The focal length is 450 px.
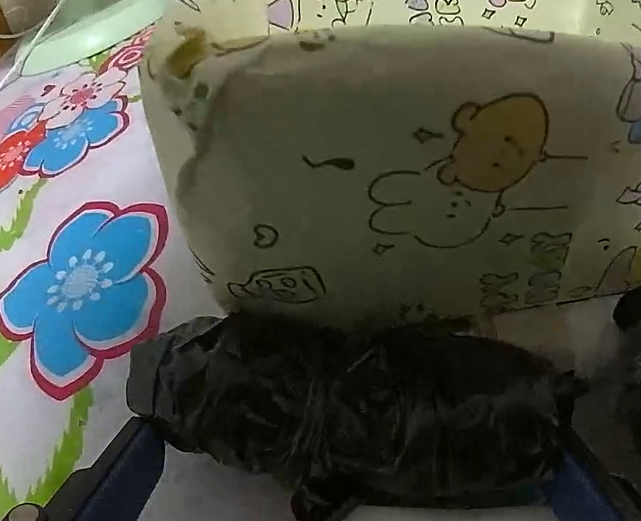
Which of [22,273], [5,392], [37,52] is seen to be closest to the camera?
[5,392]

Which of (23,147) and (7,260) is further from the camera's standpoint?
(23,147)

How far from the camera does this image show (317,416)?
0.305 ft

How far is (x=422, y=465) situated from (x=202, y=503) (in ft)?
0.22

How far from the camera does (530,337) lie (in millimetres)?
125

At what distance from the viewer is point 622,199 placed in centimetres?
9.0

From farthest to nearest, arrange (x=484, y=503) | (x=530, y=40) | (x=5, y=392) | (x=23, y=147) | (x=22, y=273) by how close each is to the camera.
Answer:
1. (x=23, y=147)
2. (x=22, y=273)
3. (x=5, y=392)
4. (x=484, y=503)
5. (x=530, y=40)

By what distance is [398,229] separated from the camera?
0.09m

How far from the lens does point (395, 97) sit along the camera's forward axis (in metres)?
0.07

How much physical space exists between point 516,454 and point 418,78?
7.9cm

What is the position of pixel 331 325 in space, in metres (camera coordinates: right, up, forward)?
(0.003, -0.018, 0.122)

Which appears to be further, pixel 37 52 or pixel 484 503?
pixel 37 52

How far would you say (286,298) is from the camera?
0.11m

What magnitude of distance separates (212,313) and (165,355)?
4.9 cm

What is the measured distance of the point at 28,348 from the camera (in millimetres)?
146

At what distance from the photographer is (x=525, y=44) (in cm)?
6.1

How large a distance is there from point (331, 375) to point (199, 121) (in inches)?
2.46

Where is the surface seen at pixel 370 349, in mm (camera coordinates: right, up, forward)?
(12, -21, 105)

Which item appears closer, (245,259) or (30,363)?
(245,259)

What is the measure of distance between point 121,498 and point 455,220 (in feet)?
0.31

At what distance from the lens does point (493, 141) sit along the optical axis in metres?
0.07

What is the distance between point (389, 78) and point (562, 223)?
6.1cm

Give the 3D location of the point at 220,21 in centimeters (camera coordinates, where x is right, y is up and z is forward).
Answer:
(-2.7, 6.3, 10.4)
